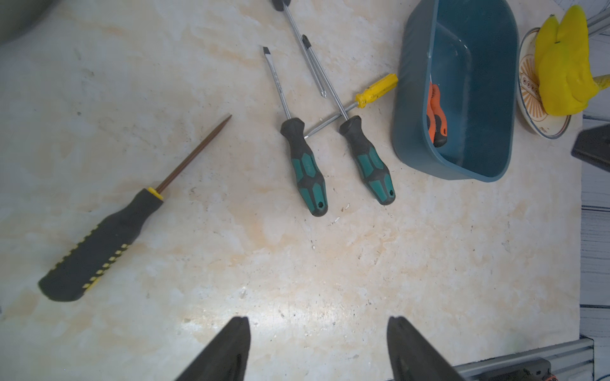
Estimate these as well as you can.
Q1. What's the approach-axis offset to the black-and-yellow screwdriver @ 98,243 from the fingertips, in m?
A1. Roughly 0.067m.

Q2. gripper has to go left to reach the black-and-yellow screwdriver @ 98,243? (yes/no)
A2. yes

